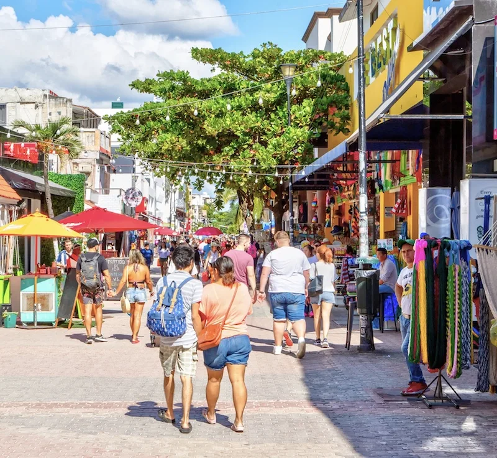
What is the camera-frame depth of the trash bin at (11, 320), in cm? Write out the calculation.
Edge pixels: (10, 311), (10, 328)
Real size parallel to the image plane ≈ 32.3 cm
Apparent size = 328 - 311 = 17 px
Focal length ≈ 800 px
Depth = focal length * real size / apparent size = 800 * 32.3 / 17 = 1520.0 cm
